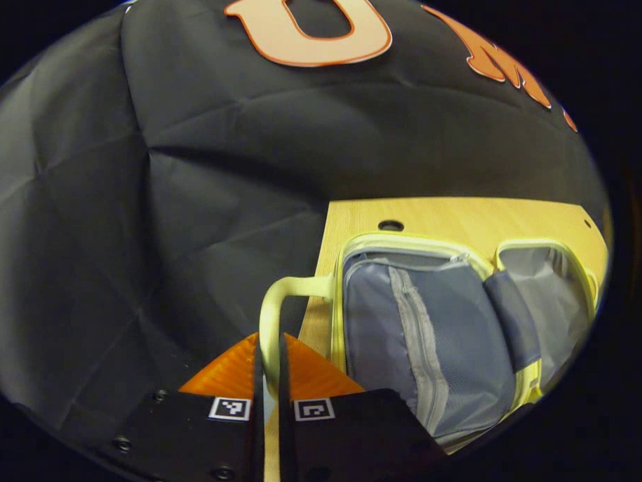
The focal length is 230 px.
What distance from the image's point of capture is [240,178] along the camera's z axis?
0.51 meters

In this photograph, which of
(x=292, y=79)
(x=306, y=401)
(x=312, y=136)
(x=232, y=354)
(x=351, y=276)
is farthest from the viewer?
(x=312, y=136)

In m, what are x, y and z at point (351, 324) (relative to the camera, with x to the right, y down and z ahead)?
(0.033, 0.092, 0.208)

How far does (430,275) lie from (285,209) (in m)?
0.43

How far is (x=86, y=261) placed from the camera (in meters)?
0.28

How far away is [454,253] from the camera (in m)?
0.26

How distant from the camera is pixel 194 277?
550 millimetres

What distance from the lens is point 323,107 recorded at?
0.38 meters

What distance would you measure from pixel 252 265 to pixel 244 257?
38 millimetres

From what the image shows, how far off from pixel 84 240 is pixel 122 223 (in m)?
0.11

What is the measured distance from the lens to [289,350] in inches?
4.63

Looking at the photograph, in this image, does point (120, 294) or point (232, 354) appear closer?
point (232, 354)

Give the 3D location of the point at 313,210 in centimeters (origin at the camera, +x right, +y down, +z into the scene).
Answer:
(-1.7, -9.2, 59.1)

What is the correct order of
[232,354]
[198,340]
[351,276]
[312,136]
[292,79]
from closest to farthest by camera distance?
[232,354], [351,276], [292,79], [312,136], [198,340]

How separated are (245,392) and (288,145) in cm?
49.6

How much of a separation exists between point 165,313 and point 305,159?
0.59m

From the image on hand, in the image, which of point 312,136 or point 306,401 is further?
point 312,136

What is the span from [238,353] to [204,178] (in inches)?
20.47

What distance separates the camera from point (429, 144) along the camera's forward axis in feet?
1.38

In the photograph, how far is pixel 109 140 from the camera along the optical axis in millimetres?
311

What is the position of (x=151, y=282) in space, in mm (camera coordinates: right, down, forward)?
(-434, 124, 454)

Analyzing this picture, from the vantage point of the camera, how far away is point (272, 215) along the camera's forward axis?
58.4cm

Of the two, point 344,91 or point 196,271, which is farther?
point 196,271
